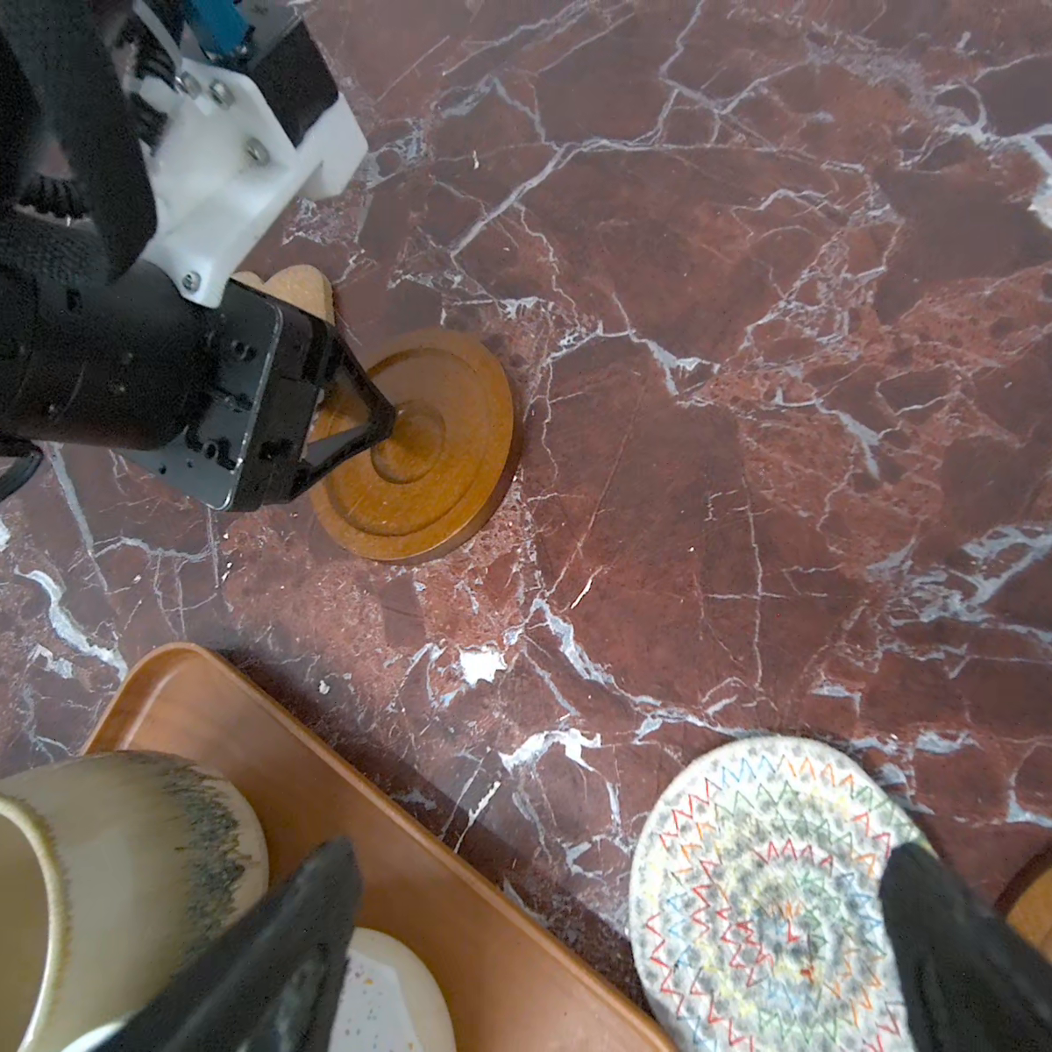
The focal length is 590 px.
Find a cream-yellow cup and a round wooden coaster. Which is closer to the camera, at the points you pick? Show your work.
Cream-yellow cup: at (63, 885), depth ≈ 17.2 cm
Round wooden coaster: at (414, 494), depth ≈ 27.3 cm
Compare the depths: 17.2 < 27.3
Closer to the camera: cream-yellow cup
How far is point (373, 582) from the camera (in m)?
0.277
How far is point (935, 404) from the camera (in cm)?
22.9
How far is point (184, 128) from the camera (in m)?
0.180
